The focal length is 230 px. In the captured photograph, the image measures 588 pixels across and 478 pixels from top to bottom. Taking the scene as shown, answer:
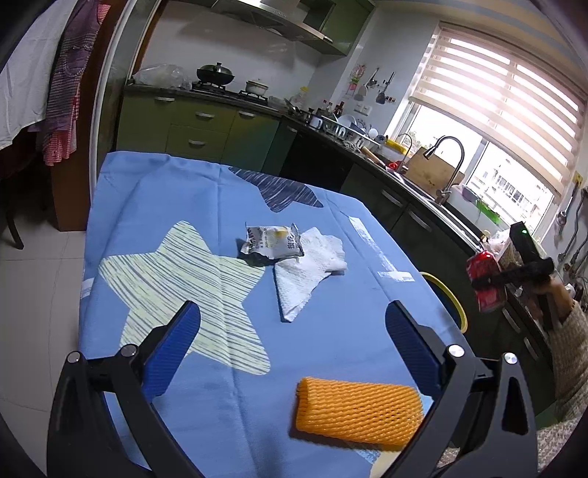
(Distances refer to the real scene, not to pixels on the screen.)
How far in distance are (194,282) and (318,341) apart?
0.492ft

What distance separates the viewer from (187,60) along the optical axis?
1313 millimetres

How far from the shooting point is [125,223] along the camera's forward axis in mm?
242

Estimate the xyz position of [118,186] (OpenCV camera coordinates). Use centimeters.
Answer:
(-29.3, -9.2, 29.3)

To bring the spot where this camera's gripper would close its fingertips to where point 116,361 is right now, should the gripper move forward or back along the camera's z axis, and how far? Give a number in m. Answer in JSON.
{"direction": "back", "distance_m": 0.078}

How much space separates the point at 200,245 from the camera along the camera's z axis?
275 mm

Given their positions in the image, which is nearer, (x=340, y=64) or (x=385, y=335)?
(x=385, y=335)

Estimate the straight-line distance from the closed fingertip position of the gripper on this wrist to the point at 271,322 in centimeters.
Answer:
11.4

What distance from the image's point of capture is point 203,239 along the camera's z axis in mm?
286

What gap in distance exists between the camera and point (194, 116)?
4.310 ft

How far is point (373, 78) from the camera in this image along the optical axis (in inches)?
60.14

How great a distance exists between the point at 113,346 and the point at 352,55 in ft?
8.056

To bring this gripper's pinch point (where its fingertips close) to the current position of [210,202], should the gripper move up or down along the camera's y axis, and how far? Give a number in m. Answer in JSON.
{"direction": "up", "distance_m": 0.099}

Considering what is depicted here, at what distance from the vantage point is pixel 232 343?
7.53 inches

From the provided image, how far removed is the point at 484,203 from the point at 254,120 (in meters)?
1.740

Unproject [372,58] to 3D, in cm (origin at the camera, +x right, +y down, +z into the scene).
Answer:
(74.4, -168.1, 147.8)

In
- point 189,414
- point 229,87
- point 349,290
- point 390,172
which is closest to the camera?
point 189,414

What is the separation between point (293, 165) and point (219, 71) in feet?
3.165

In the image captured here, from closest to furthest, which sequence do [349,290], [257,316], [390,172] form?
[257,316] < [349,290] < [390,172]

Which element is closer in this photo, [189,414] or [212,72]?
[189,414]

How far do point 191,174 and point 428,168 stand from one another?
57.67 inches

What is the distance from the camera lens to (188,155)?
1.491m

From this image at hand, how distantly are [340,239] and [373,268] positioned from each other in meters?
0.086

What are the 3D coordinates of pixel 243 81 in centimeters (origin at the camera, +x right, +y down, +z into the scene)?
(-45.7, -149.3, 170.4)

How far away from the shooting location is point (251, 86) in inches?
62.14

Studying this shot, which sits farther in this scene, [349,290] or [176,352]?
[349,290]

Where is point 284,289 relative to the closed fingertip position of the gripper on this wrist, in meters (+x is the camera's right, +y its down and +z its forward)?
(-0.008, 0.024, 0.135)
